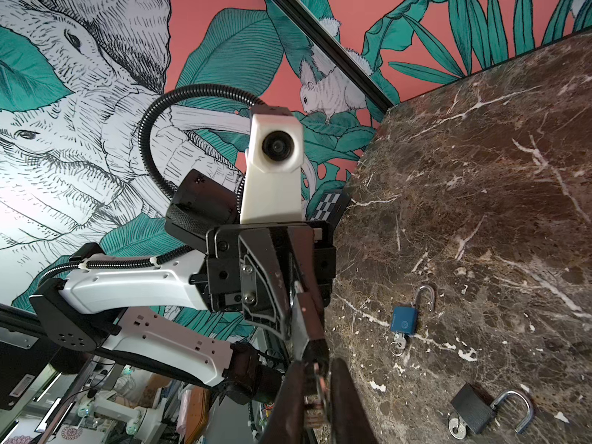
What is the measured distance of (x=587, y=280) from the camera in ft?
0.694

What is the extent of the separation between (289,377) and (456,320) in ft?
1.009

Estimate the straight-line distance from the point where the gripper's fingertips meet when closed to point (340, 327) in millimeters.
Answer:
417

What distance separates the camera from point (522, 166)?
0.318m

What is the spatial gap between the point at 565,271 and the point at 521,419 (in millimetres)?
141

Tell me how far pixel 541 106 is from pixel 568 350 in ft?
1.042

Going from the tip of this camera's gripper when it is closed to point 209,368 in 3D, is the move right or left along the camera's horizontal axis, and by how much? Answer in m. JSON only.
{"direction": "left", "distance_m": 0.155}

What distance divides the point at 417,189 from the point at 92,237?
79.5cm

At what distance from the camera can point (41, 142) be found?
624 millimetres

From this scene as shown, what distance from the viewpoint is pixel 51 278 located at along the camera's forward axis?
0.330 m

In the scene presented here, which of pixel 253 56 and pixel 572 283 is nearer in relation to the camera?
pixel 572 283

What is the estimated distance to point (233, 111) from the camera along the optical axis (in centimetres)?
71.8

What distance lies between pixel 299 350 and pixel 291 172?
109 millimetres

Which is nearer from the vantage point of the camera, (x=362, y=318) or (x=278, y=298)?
(x=278, y=298)

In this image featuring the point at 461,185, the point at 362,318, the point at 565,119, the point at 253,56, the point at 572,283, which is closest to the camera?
the point at 572,283

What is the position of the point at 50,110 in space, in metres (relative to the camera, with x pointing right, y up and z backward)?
(-0.553, 0.236, -0.619)

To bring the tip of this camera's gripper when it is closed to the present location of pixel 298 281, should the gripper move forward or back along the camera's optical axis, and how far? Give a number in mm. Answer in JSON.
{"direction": "forward", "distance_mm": 49}

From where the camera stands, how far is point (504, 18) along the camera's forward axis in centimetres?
42.2

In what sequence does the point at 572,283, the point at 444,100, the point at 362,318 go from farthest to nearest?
the point at 444,100 → the point at 362,318 → the point at 572,283

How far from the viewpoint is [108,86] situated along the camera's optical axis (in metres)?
0.641

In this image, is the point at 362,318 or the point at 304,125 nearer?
the point at 362,318

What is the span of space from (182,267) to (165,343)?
6.93 inches

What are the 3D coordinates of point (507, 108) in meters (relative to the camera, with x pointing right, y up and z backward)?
(0.349, 0.175, -0.388)

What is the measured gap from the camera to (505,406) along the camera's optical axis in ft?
0.715

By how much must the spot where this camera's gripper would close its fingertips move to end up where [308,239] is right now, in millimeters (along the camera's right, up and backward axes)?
(3, 41, -83)

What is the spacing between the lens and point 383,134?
72.7cm

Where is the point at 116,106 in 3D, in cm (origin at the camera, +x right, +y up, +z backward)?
(-43.3, 26.2, -65.0)
